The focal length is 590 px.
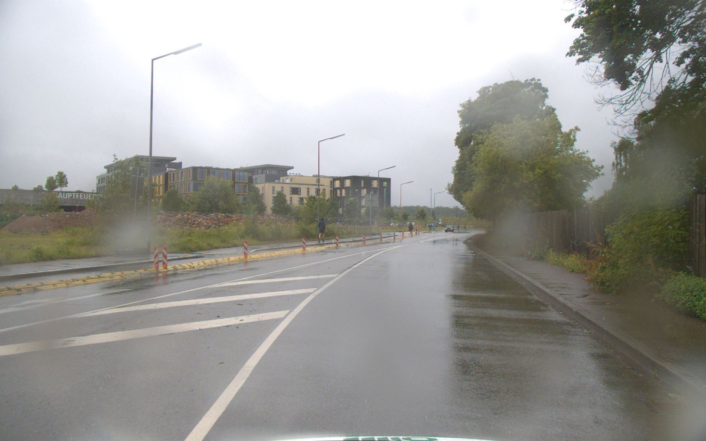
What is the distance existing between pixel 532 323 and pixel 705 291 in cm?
285

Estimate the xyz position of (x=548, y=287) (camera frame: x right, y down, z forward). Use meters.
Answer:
(4.44, 1.56, 13.86)

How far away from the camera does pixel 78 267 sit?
738 inches

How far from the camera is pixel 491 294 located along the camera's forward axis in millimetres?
13344

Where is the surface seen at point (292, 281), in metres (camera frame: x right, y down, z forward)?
(-1.66, 1.53, 14.79)

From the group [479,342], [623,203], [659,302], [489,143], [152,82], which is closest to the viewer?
[479,342]

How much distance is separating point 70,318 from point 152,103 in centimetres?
1950

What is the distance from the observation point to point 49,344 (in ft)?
22.4

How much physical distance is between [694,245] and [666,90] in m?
18.2

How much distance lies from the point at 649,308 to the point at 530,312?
6.83 ft

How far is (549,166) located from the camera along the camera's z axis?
37952mm

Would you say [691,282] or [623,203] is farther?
[623,203]

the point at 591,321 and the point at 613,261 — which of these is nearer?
the point at 591,321

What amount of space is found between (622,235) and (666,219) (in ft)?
2.80

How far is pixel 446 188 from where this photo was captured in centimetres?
5108

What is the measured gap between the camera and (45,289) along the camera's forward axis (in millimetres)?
13204

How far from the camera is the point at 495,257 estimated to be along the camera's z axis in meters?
26.6

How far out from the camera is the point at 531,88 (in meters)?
60.1

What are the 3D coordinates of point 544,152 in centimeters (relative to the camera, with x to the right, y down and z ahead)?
(1301, -431, 4163)

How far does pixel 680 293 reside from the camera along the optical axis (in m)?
10.3

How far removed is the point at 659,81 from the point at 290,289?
66.1 ft

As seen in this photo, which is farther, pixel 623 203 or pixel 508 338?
pixel 623 203

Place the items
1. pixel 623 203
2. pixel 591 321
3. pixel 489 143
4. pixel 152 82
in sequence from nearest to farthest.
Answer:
pixel 591 321 → pixel 623 203 → pixel 152 82 → pixel 489 143
